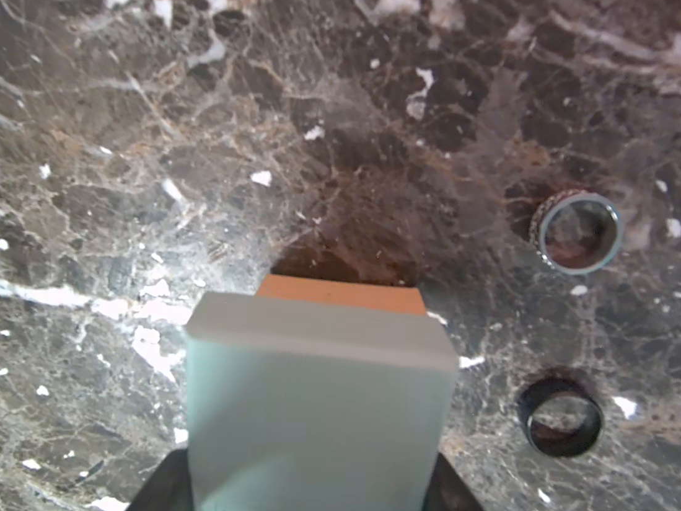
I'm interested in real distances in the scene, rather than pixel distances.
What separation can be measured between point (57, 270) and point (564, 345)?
0.544 feet

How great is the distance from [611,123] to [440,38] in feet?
0.167

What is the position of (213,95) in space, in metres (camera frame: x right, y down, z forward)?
(-0.038, -0.044, 0.117)

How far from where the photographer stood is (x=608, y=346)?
5.42 inches

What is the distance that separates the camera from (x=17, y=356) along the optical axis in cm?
14.4

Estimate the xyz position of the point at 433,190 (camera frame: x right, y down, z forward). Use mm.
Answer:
(26, -18, 124)

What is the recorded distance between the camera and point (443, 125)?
0.390 feet

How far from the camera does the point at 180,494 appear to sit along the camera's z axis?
7.7 cm

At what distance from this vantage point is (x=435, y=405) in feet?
0.250

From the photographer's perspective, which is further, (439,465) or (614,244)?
(614,244)

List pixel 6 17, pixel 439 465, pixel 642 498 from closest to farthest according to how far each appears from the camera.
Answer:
1. pixel 439 465
2. pixel 6 17
3. pixel 642 498

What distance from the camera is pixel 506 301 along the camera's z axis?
0.134 metres

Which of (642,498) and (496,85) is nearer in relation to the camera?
(496,85)

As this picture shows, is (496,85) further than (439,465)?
Yes

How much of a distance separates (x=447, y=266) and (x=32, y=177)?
13.4 centimetres

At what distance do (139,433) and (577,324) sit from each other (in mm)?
153

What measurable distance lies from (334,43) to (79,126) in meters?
0.081

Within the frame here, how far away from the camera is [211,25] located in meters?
0.111

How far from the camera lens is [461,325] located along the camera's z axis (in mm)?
137

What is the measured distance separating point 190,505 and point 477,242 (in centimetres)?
9.7

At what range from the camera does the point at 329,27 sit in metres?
0.111

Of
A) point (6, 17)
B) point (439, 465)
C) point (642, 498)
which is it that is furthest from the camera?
point (642, 498)

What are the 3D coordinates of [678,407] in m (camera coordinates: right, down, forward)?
(0.104, 0.043, 0.143)
